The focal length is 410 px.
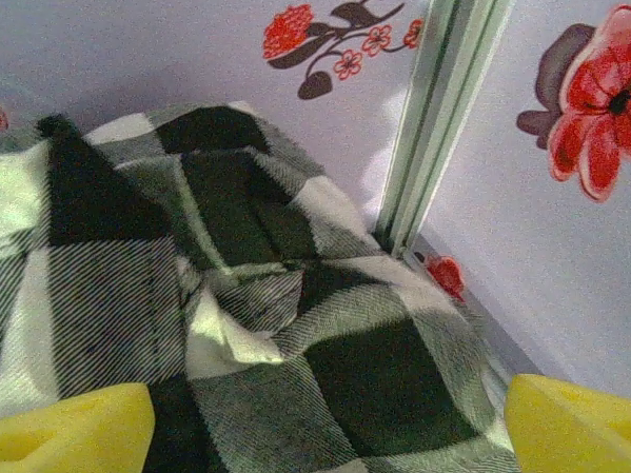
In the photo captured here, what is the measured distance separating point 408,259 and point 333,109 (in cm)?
22.7

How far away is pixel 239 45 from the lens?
0.202 metres

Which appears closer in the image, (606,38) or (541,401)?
(541,401)

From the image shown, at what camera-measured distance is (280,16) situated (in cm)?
20.2

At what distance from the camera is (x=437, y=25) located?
0.825 ft

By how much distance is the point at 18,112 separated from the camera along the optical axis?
172 millimetres

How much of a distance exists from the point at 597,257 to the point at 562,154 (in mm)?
71

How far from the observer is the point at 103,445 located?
75 mm

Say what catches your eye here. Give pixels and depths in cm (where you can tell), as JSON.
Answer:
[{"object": "wall", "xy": [192, 48], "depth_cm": 19.1}, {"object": "checked shirt", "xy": [243, 301]}, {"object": "corner post", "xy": [444, 101], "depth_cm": 28.8}]

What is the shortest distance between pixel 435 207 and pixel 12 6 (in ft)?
1.080

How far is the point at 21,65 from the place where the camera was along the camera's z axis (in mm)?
160

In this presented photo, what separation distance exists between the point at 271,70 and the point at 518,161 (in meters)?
0.175

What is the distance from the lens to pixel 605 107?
0.697ft

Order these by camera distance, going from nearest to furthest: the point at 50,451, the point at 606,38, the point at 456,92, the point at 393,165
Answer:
the point at 50,451 < the point at 606,38 < the point at 456,92 < the point at 393,165

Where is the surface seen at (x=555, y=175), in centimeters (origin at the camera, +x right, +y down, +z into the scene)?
(15.3, -3.9, 25.7)

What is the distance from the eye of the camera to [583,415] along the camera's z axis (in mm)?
69

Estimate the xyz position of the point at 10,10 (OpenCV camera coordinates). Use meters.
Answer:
(-0.108, -0.080, 0.146)

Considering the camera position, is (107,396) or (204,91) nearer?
(107,396)
